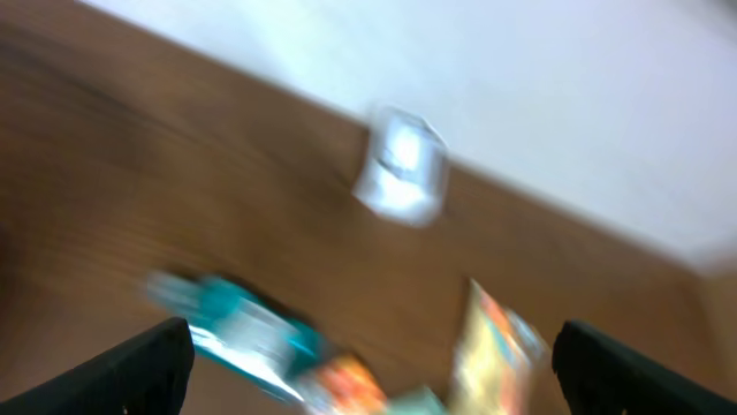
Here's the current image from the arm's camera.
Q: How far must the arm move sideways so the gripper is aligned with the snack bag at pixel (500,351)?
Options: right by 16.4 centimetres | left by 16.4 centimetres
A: right by 16.4 centimetres
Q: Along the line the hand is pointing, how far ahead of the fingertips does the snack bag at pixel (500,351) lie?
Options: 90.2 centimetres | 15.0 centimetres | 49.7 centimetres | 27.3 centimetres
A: 27.3 centimetres
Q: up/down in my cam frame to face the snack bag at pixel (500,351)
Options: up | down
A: down
